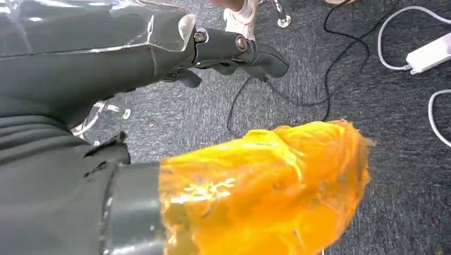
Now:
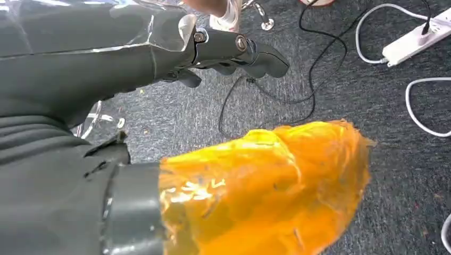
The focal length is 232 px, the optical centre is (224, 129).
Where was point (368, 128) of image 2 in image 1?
[385, 138]
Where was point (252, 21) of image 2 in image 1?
[268, 17]
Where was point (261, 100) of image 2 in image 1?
[273, 101]
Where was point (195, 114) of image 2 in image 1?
[203, 110]
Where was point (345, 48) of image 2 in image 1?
[368, 51]
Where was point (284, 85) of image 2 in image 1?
[298, 87]
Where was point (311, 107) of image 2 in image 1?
[325, 111]
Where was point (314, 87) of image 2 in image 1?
[330, 90]
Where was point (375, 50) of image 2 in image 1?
[398, 56]
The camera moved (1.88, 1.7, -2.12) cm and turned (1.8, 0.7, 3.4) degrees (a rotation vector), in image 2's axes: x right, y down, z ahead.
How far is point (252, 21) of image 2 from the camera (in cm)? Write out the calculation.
Same point in image 1: (268, 17)
Lens distortion: small
Without the rotation = (268, 17) rotated by (-1.8, -0.7, -3.4) degrees = (258, 24)
Shift in x = 258 − 252 = 6 px, too small to triangulate
Depth ≈ 83.2 cm
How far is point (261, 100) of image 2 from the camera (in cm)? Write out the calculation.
Same point in image 1: (273, 101)
Lens distortion: small
Without the rotation = (273, 101) rotated by (-1.8, -0.7, -3.4) degrees = (268, 106)
Shift in x = 268 − 261 = 7 px, too small to triangulate
Depth ≈ 71.3 cm
